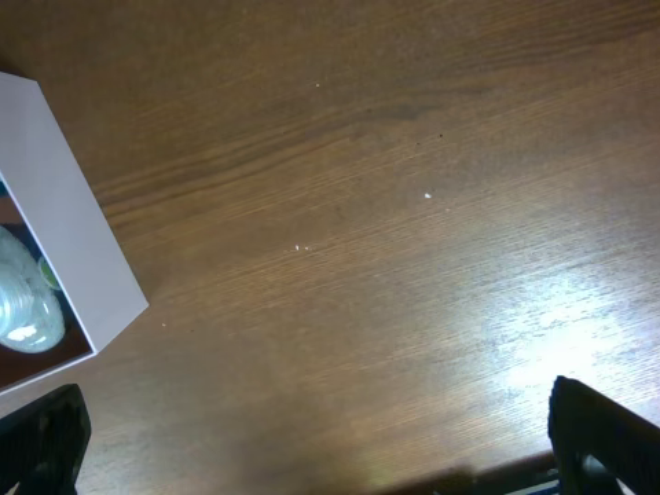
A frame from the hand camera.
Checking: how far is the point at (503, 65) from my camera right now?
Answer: Approximately 33.0 centimeters
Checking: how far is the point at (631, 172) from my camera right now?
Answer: Approximately 35.0 centimeters
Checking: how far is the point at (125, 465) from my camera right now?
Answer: Approximately 38.8 centimeters
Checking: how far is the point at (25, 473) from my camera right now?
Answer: Approximately 7.5 centimeters
